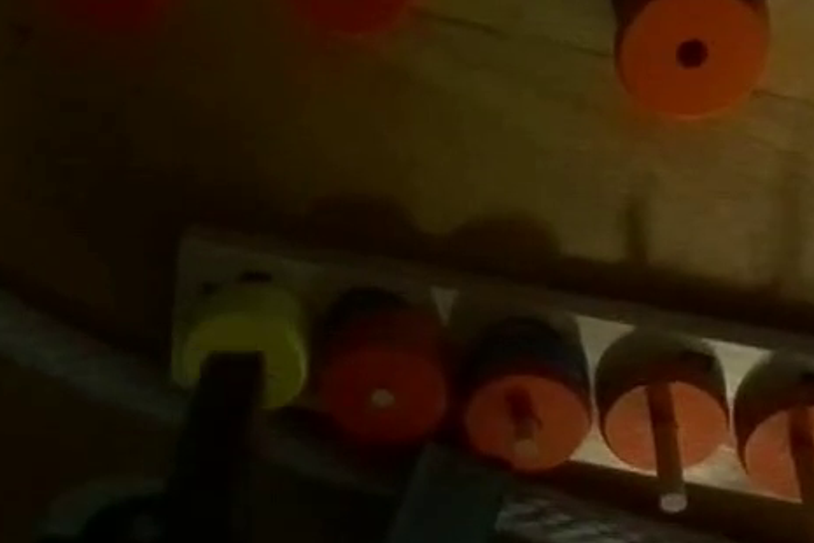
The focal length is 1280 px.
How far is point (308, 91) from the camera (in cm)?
35.8
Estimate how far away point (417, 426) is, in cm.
37.1
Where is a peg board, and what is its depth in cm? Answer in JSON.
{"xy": [767, 358], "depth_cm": 36.9}
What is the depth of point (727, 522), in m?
0.417
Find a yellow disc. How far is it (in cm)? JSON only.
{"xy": [247, 317], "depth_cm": 36.0}
